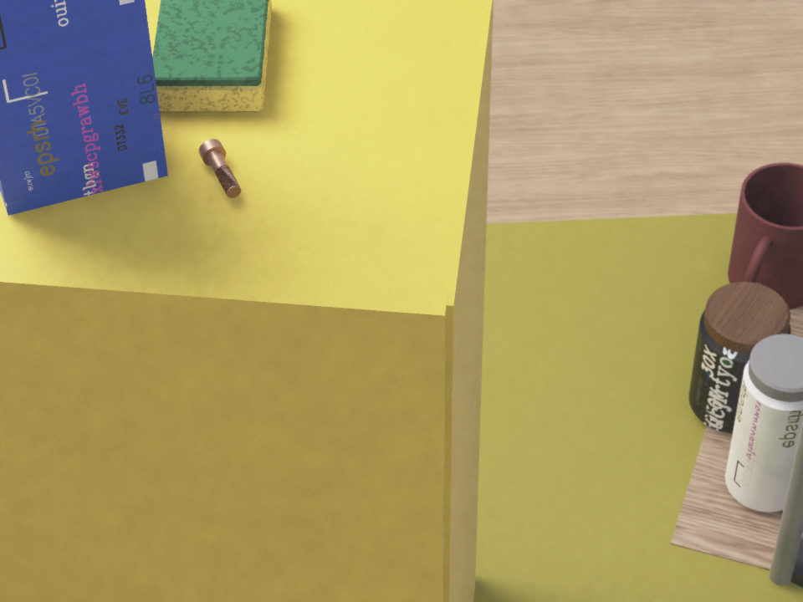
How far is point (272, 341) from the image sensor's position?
38.42 inches

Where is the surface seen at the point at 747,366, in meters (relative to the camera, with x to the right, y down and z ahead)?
(0.258, 0.049, 1.505)

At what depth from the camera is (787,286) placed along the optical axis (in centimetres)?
169.7

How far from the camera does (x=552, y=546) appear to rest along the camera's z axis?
1.559m

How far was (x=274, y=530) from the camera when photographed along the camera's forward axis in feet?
3.581

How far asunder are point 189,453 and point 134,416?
0.038 meters

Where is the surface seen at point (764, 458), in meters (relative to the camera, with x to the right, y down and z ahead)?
(0.274, 0.119, 1.524)

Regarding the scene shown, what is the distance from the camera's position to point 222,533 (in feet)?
3.604

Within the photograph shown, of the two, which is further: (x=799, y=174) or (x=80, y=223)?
(x=799, y=174)

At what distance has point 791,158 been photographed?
2852 mm

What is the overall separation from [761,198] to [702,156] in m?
1.145

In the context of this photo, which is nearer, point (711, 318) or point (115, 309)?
point (115, 309)

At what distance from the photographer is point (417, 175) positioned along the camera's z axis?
101.3 centimetres

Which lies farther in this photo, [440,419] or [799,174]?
[799,174]

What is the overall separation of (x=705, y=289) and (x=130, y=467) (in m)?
0.793

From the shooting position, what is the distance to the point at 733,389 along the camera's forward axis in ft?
5.193

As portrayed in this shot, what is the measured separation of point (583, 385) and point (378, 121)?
0.669m

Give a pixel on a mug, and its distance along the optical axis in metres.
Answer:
[766,241], 1.655 metres
